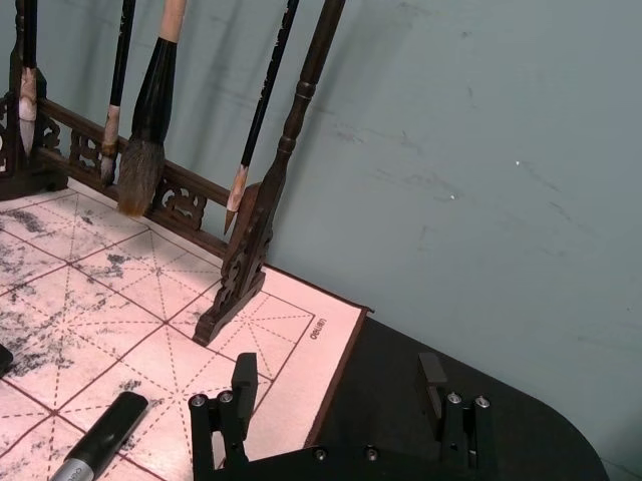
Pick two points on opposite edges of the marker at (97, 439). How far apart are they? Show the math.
Actual span ≈ 1.9 cm
Opposite edges: (88, 432), (116, 453)
Span in pixels = √((116 − 88)² + (453 − 432)²) = 35 px
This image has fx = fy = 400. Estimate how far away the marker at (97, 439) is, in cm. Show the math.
Depth = focal length × actual span / span in pixels = 400 × 1.9 / 35 = 21.7 cm
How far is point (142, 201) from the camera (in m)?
0.317
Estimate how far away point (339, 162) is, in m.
0.393
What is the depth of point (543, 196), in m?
0.353
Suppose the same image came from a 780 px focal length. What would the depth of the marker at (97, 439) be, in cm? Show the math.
Depth = focal length × actual span / span in pixels = 780 × 1.9 / 35 = 42.3 cm
